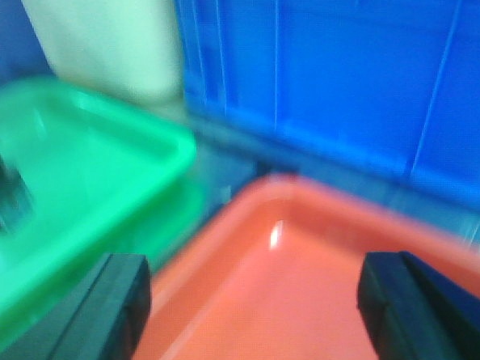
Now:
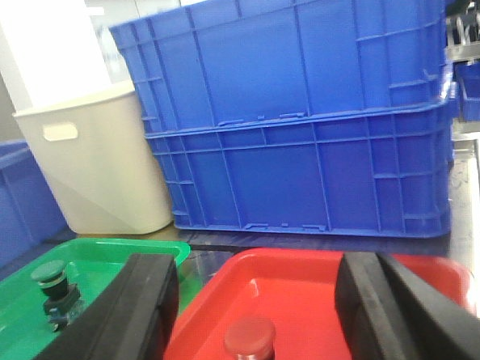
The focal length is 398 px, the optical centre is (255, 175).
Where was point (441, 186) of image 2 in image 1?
out of view
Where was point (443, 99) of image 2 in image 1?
out of view
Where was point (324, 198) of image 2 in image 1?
[422, 127]
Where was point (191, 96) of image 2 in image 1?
out of view
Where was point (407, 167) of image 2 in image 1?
out of view
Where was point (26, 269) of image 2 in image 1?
out of view
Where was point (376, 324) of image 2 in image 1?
on the gripper
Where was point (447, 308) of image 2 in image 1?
on the gripper
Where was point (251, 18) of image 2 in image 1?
out of view
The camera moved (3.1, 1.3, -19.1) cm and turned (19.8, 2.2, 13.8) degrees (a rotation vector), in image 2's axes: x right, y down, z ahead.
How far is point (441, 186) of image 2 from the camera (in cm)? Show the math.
Match in image 1: out of view, so can't triangulate
Depth ≈ 45.9 cm
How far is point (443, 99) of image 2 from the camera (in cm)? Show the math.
Match in image 1: out of view, so can't triangulate
Depth ≈ 41.8 cm
